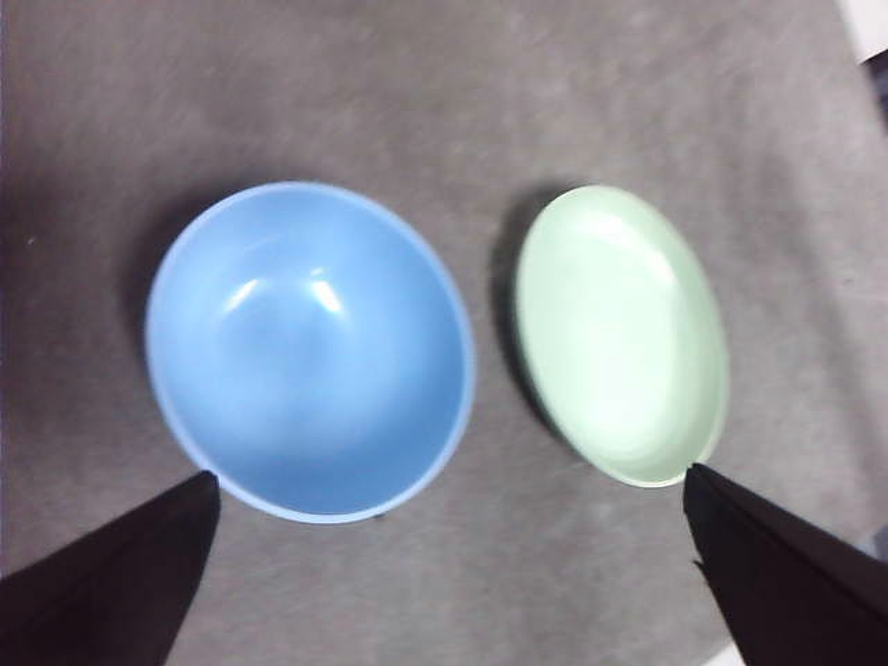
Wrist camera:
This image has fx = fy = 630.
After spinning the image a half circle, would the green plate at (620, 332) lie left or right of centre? Left.
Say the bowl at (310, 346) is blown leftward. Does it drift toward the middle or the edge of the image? The edge.
